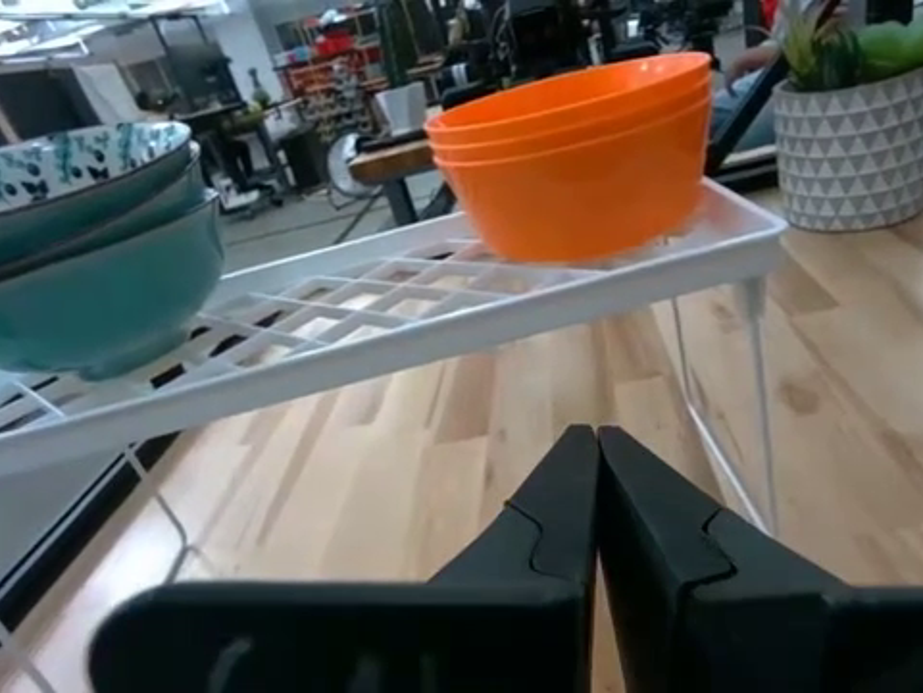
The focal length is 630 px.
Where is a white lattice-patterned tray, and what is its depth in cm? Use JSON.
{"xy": [318, 320], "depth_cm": 23.9}
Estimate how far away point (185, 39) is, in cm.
386.0
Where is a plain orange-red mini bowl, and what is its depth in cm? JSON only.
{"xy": [587, 131], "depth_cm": 20.4}
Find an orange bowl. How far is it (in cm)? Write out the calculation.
Location: (573, 203)
Edges: (576, 144), (602, 257)
Apparent size = √((602 - 576)² + (257 - 144)²) = 116 px
True size ≈ 4.3 cm
Distance = focal length · true size / apparent size = 630 · 4.3 / 116 = 23.4 cm
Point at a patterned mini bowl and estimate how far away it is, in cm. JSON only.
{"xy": [10, 222], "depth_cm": 20.7}
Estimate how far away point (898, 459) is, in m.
0.307
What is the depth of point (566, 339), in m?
0.482
